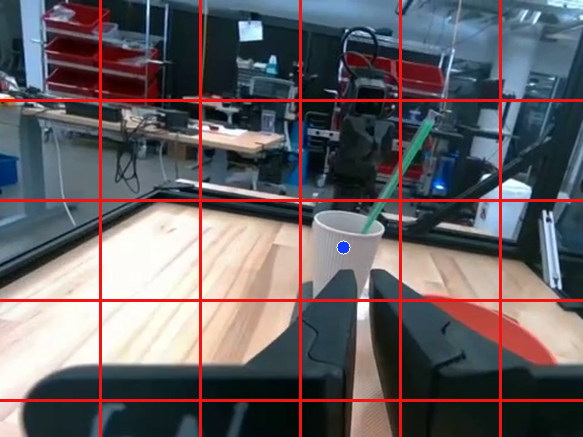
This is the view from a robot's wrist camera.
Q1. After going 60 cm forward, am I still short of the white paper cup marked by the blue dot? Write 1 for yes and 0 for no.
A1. 0

